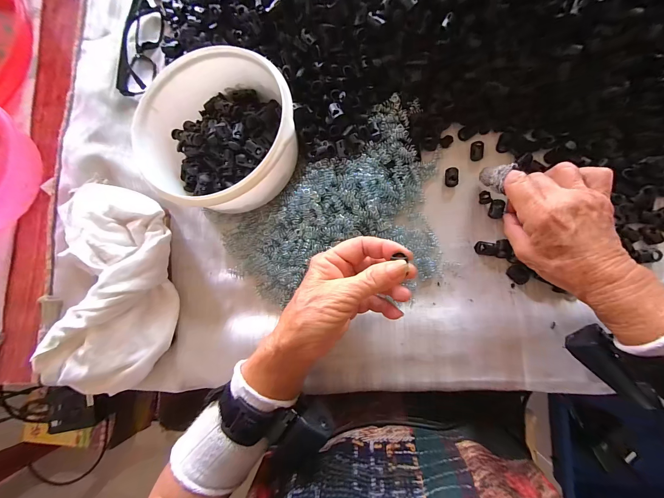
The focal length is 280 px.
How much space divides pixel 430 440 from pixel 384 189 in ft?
0.851

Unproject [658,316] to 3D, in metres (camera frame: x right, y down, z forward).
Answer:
(0.235, 0.048, 0.205)

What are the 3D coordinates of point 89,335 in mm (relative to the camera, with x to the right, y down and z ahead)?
(-248, 88, 290)

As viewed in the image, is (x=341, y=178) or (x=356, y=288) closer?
(x=356, y=288)

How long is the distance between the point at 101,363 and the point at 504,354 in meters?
0.410

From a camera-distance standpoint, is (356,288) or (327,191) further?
(327,191)

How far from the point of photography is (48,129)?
405 mm

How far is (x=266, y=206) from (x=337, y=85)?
5.90 inches

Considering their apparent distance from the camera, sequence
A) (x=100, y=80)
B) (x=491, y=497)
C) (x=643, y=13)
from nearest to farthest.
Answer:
(x=491, y=497), (x=643, y=13), (x=100, y=80)

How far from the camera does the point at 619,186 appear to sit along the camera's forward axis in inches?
11.35

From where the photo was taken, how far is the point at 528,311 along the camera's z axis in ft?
0.961

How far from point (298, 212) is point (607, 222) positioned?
0.904ft

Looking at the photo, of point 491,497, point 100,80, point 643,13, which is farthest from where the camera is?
point 100,80

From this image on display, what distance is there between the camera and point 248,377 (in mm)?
233

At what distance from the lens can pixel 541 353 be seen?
0.288 meters

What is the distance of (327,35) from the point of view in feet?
0.923

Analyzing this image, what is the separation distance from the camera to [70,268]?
14.77 inches

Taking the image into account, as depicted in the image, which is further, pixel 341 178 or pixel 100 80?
pixel 100 80

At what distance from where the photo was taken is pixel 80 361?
11.24 inches

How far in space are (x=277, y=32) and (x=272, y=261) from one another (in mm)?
244

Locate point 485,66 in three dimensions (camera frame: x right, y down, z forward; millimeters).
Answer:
(155, -184, 286)

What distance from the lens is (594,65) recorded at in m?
0.275

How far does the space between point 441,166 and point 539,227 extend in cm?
12.6
